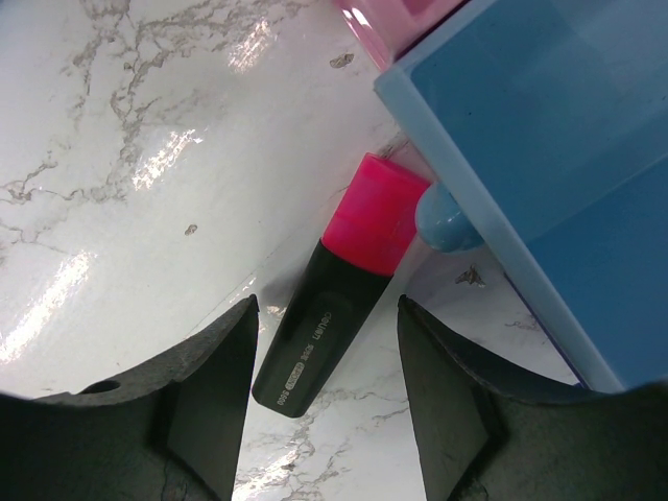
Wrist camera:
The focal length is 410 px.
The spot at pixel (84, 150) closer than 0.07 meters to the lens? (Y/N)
N
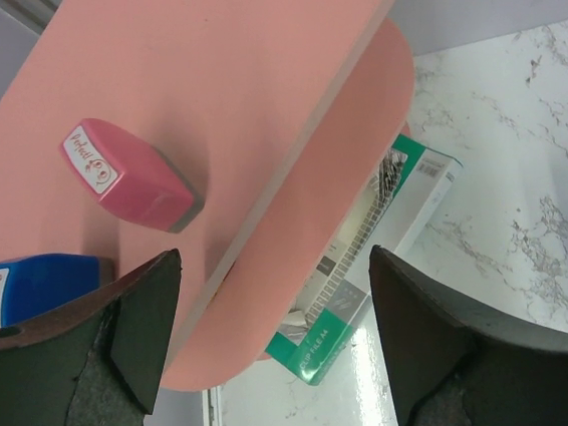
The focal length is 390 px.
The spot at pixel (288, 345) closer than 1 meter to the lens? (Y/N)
Y
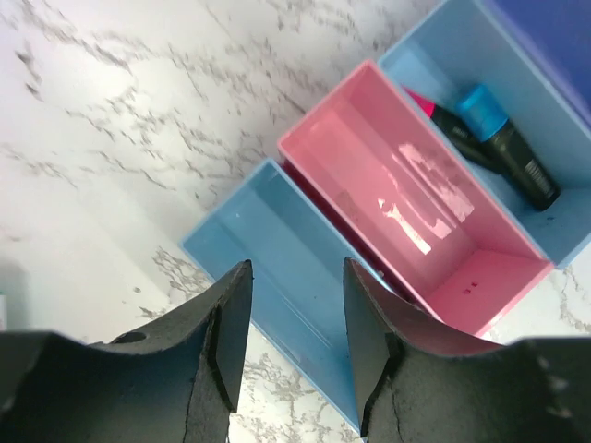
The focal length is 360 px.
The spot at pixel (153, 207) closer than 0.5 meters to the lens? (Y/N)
Y
